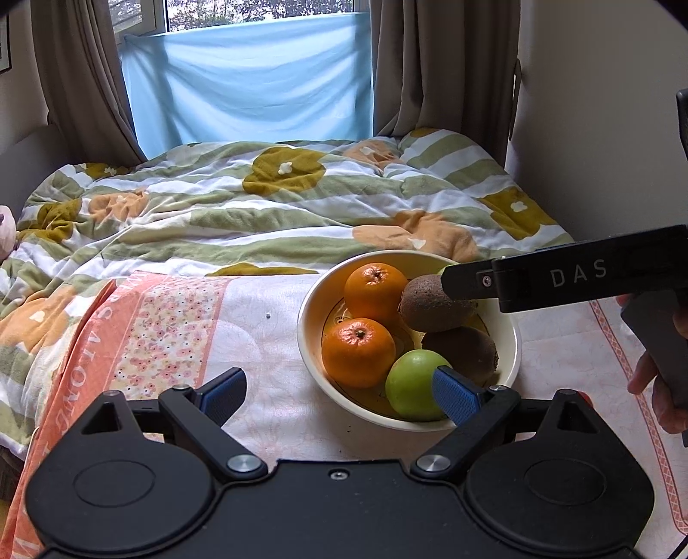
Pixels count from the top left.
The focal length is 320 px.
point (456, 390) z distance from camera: 11.5 cm.
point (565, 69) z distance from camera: 68.8 cm.
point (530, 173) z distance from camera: 108.5 cm.
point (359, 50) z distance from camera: 109.7 cm.
